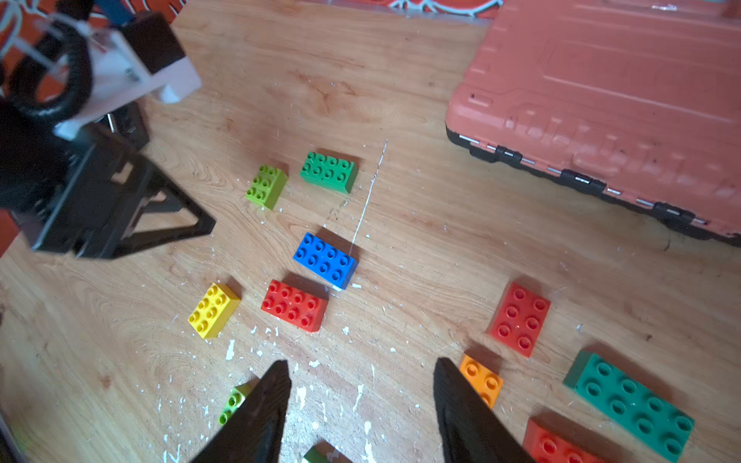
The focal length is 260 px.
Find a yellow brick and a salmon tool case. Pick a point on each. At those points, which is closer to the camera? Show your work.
Yellow brick: pixel (217, 306), depth ≈ 29.1 cm
Salmon tool case: pixel (598, 93), depth ≈ 21.9 cm
Depths: 21.9 < 29.1
Closer to the camera: salmon tool case
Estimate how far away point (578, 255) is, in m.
0.237
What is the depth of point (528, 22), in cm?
25.7
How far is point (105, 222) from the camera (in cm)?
17.6
